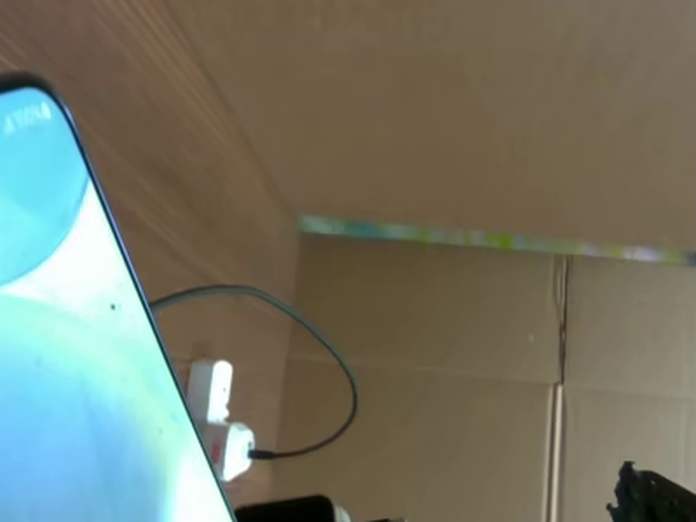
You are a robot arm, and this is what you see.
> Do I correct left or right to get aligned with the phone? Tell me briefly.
Left, judging by the image.
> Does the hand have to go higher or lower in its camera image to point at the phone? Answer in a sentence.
It's up.
